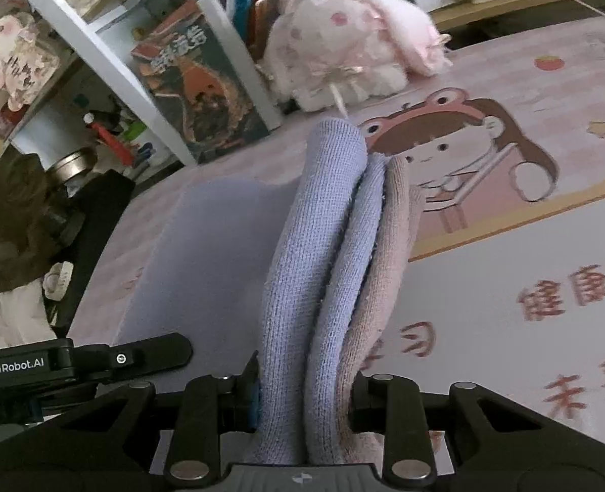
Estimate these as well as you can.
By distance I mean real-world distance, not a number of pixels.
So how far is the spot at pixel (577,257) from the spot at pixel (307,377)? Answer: 20.7 cm
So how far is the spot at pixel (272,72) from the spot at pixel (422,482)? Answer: 52.1 cm
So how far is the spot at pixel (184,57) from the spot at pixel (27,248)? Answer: 46.2 cm
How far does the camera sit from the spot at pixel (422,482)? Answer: 5.1 cm
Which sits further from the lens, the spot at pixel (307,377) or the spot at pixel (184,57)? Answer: The spot at pixel (184,57)
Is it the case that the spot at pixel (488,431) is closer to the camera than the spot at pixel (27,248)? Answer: Yes
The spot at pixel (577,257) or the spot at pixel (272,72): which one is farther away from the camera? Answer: The spot at pixel (272,72)
